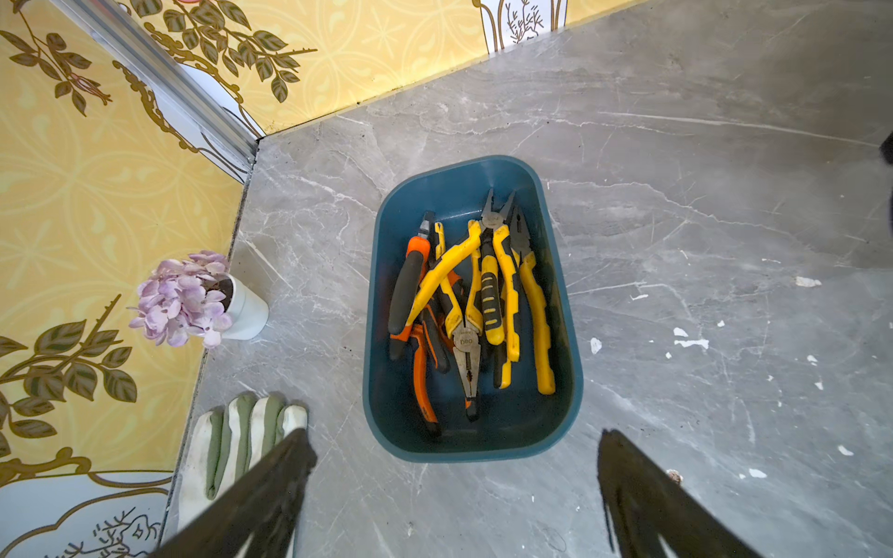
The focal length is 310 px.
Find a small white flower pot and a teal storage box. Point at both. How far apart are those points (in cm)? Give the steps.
Small white flower pot: pixel (249, 310), depth ≈ 36.2 cm
Teal storage box: pixel (525, 421), depth ≈ 26.0 cm
Gap in the image plane ≈ 30.5 cm
Depth gap = 36.2 - 26.0 = 10.2 cm
Total distance = √(gap in the image plane² + depth gap²) = √(30.5² + 10.2²) = 32.2 cm
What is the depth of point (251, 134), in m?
0.58
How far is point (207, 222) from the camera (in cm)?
50.0
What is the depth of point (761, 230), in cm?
27.0
